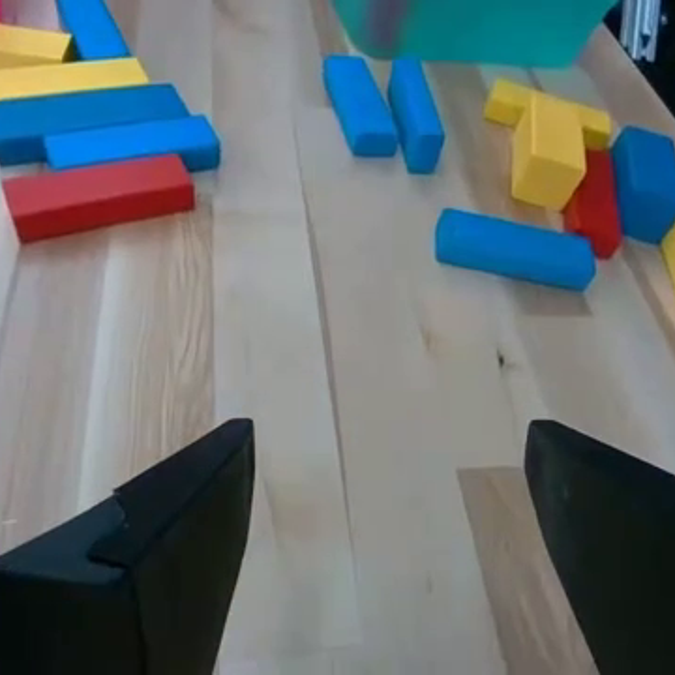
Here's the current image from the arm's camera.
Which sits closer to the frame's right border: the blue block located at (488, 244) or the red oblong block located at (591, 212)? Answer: the red oblong block
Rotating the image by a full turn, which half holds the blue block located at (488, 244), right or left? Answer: right
